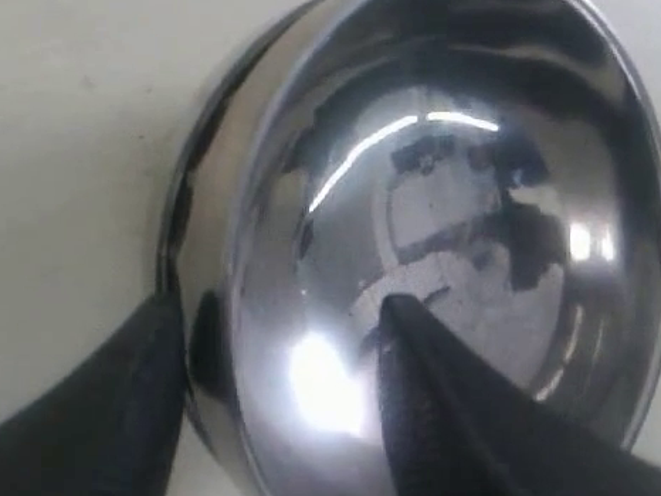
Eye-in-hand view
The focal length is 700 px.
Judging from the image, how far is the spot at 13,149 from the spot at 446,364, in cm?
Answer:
14.6
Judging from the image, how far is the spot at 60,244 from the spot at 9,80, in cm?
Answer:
4.8
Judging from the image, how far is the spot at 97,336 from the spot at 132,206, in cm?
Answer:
4.0
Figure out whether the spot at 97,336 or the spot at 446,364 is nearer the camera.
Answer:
spot at 446,364
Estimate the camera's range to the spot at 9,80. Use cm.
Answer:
18.8
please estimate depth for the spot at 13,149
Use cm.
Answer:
19.1
